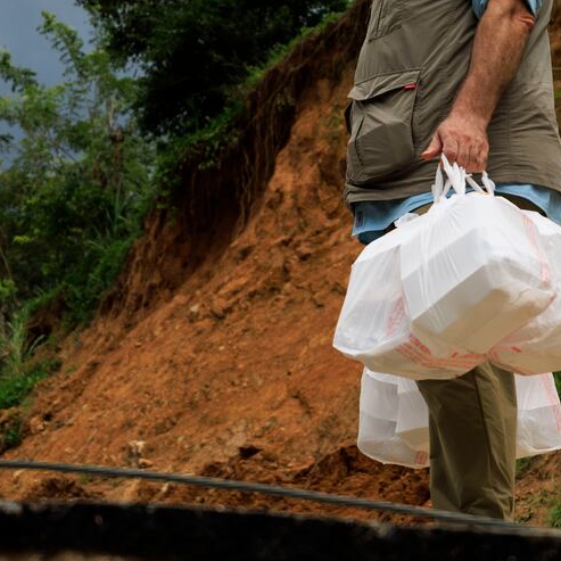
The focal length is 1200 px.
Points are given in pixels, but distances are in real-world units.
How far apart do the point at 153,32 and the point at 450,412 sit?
13.4 metres

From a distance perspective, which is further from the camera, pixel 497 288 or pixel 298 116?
pixel 298 116

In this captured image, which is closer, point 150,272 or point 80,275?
point 150,272

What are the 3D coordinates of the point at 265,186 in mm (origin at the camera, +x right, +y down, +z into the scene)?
(-137, -875, 11142)

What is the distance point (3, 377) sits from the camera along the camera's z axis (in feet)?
45.6

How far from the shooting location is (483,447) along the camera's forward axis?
3052mm

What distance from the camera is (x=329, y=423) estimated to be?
24.7ft

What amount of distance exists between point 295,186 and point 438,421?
712 centimetres

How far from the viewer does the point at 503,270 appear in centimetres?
268

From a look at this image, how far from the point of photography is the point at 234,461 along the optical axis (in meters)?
7.35

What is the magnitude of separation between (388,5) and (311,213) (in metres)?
6.38

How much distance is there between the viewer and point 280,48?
1286 cm

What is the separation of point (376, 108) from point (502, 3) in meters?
0.45

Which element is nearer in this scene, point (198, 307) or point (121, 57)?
point (198, 307)

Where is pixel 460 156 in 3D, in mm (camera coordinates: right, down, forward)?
(446, -310, 3031)

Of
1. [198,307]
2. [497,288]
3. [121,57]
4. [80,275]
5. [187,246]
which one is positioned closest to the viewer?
[497,288]

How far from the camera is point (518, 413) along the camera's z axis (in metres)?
3.34

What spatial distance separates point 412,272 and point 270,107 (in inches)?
339

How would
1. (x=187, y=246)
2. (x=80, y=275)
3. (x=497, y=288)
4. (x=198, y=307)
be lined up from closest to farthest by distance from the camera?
(x=497, y=288), (x=198, y=307), (x=187, y=246), (x=80, y=275)

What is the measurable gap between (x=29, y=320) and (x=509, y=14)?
12632 mm

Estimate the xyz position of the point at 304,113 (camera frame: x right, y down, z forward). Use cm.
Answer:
(21, -149, 1069)

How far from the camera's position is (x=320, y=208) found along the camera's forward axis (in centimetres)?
985

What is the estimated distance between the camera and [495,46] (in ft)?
10.3
